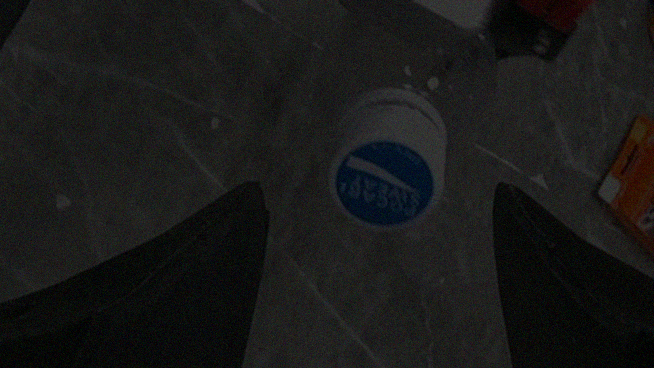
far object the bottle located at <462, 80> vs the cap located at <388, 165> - The bottle
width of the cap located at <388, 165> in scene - 1 inch
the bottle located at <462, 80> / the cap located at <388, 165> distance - 2 inches
